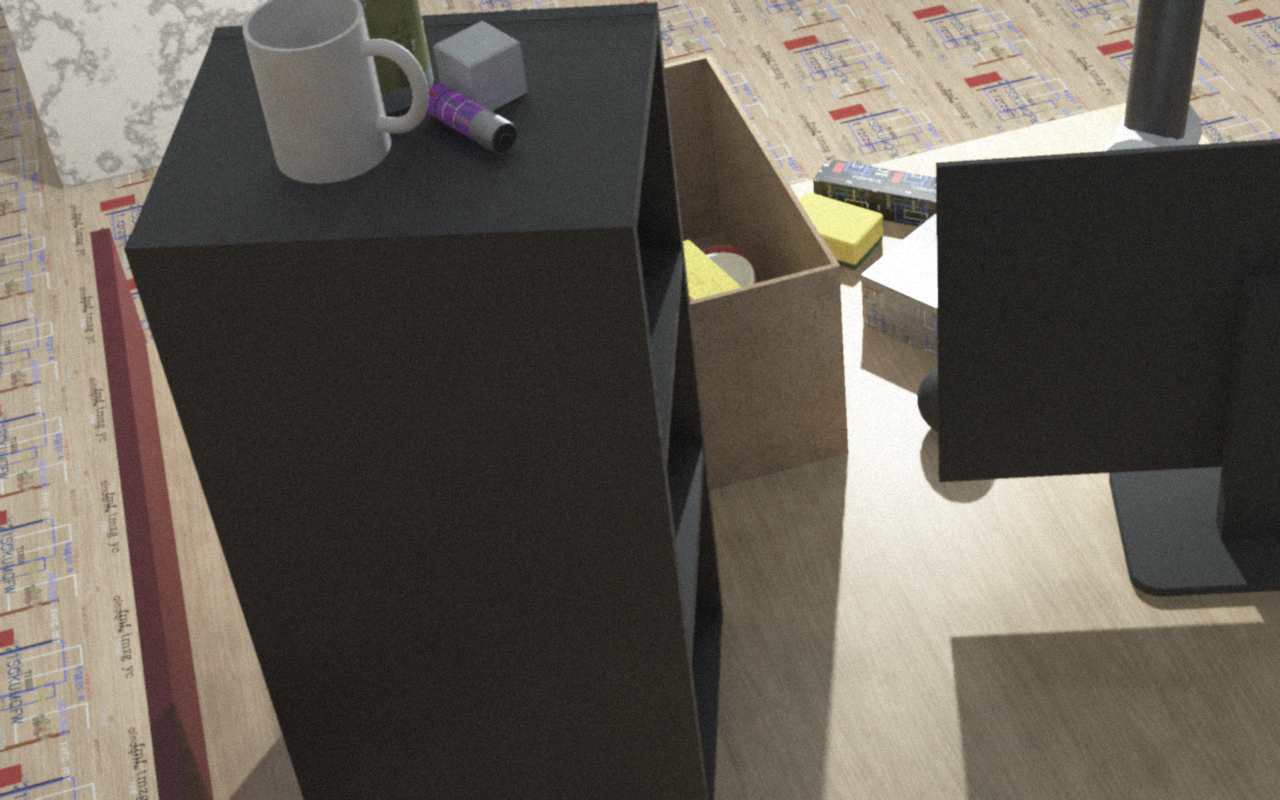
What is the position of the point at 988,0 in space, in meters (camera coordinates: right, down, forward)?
(0.650, -0.745, 3.884)

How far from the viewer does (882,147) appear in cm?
355.7

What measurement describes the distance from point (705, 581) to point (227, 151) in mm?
623

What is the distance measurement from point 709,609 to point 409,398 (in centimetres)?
53.8

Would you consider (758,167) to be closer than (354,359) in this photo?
No

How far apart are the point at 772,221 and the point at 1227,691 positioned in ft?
2.014

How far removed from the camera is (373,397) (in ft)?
4.353

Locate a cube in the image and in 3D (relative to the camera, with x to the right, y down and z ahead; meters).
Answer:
[482, 65], at (-0.099, -0.211, 1.311)

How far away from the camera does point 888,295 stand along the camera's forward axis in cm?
203.7

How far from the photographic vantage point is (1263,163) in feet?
5.172

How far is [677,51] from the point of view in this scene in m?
3.858

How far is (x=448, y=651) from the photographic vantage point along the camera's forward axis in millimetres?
1482

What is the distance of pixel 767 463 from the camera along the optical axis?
1.928 m

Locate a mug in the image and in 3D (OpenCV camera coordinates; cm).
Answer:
(326, 87), at (-18.8, -18.8, 125.0)

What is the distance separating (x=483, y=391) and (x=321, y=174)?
6.64 inches

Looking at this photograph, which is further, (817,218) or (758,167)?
(817,218)

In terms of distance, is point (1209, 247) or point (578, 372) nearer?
point (578, 372)

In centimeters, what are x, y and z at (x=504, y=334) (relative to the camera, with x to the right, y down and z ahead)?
(-8.4, -4.0, 128.6)

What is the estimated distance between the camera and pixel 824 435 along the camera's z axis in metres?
1.926
